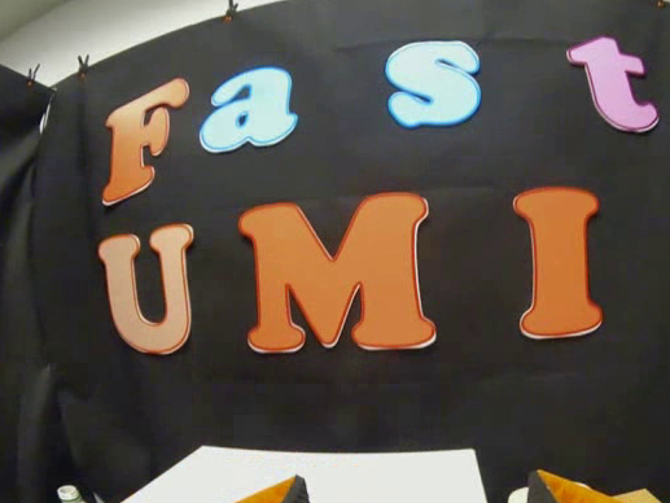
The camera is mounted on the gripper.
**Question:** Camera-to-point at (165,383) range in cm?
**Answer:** 81.2 cm

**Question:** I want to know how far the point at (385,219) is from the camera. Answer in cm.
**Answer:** 71.0 cm

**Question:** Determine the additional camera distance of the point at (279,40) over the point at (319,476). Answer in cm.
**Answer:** 46.1 cm

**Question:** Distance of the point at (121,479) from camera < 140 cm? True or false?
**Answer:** True

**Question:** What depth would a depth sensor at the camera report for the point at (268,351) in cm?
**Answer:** 74.6 cm

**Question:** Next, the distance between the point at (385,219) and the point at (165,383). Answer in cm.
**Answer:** 59.1 cm

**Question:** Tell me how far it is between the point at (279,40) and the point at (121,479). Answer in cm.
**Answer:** 124.3 cm

